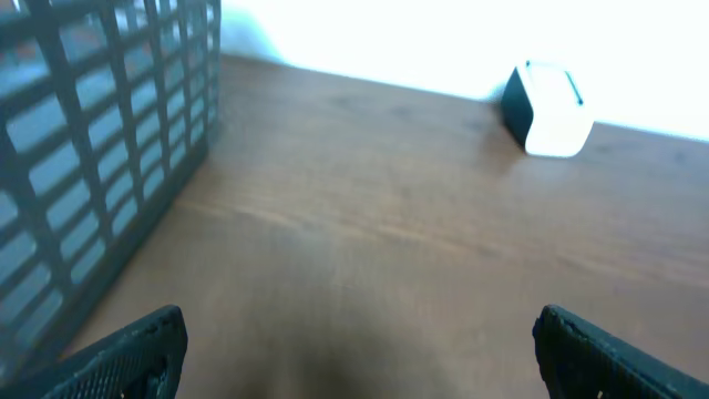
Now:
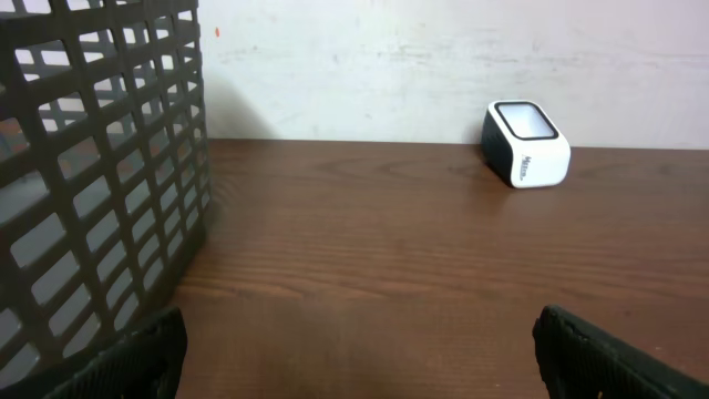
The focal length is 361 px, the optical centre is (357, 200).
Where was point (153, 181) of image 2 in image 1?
[161, 82]
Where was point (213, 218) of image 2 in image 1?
[216, 137]
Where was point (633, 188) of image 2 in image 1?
[644, 172]
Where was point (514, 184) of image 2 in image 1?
[527, 149]
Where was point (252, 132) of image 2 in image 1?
[265, 54]
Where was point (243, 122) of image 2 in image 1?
[256, 41]
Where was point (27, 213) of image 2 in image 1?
[24, 89]
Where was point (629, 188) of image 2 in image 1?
[641, 172]
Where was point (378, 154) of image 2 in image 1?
[393, 97]
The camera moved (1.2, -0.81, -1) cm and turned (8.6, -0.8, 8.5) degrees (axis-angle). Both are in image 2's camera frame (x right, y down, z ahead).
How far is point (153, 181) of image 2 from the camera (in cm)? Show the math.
Same point in image 1: (161, 82)
Lens distortion: small
Corrected for the turn = (161, 82) rotated by (-8.6, 0.8, -8.5) degrees = (163, 168)
Parallax in y = 168 − 181 = -13 px
Pixels from centre = 168 − 200 = -32 px
Depth = (focal length × move down − pixels from centre × move ahead) ÷ parallax = (361 × (-0.81) − (-32) × (-1)) ÷ (-13) = (-292.41 − 32) ÷ (-13) = -324.41 ÷ (-13) = 25.0 cm
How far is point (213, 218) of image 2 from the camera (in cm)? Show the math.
Same point in image 1: (216, 137)
Lens distortion: small
Corrected for the turn = (216, 137) rotated by (-8.6, 0.8, -8.5) degrees = (220, 213)
Parallax in x = 220 − 213 = 7 px, too small to triangulate
Depth ≈ 42.1 cm
